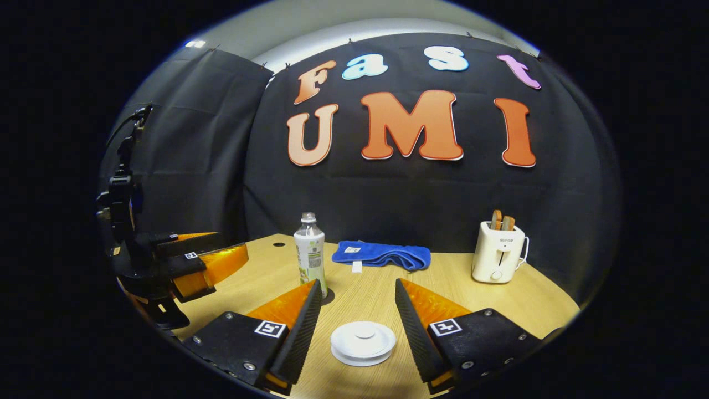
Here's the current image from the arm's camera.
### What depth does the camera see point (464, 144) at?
Looking through the camera, point (464, 144) is about 19.1 in away.

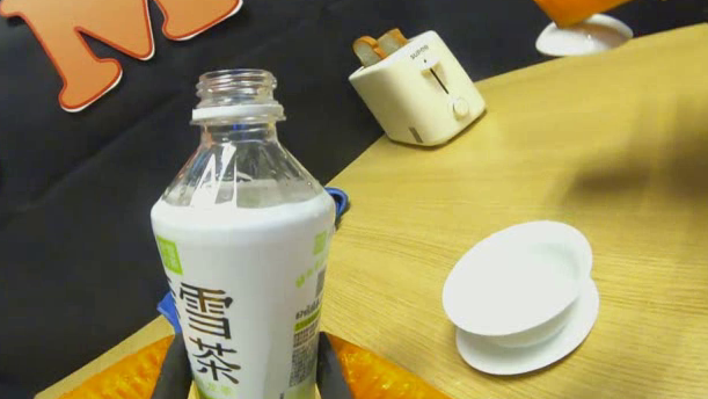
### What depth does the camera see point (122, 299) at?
Looking through the camera, point (122, 299) is about 20.5 in away.

